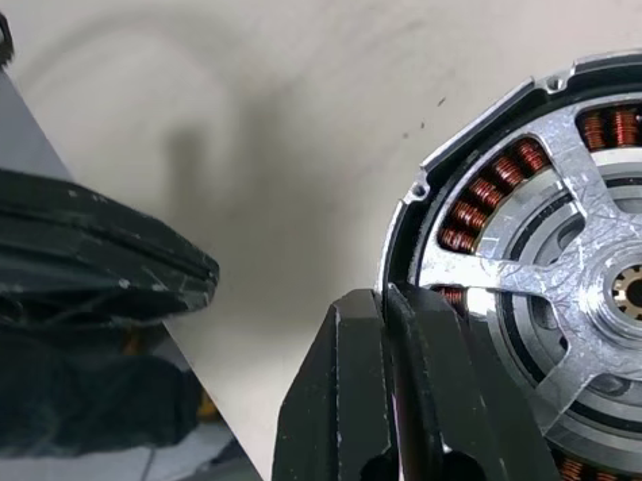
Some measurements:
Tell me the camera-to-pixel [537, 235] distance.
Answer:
roughly 3.9 inches
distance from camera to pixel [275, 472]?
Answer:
roughly 2.3 inches
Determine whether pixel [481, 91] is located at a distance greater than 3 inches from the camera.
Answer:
yes
